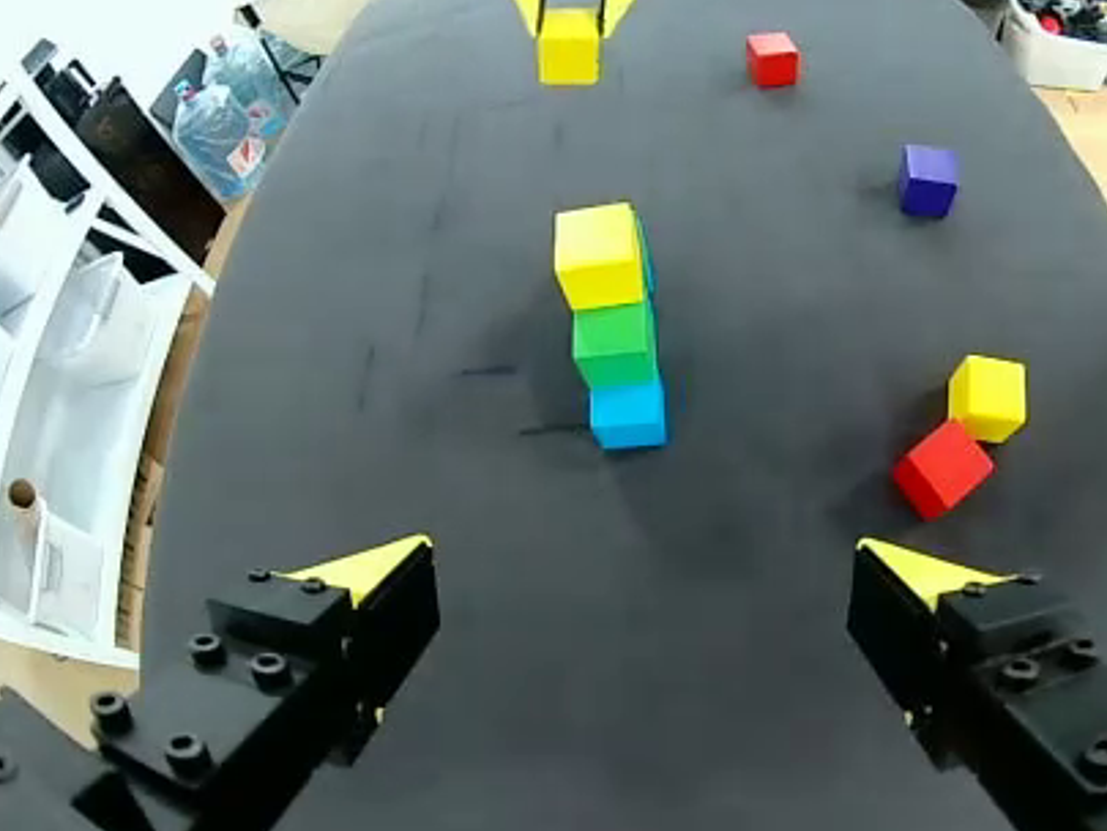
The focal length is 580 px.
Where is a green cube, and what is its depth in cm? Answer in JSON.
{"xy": [610, 337], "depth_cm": 23.1}
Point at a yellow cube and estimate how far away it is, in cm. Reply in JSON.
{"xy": [599, 269], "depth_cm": 21.8}
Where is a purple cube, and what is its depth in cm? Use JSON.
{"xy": [927, 168], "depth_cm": 29.3}
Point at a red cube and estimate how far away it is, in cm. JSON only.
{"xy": [947, 463], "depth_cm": 21.4}
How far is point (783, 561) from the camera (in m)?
0.23
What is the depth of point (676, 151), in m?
0.36
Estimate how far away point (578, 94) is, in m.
0.41
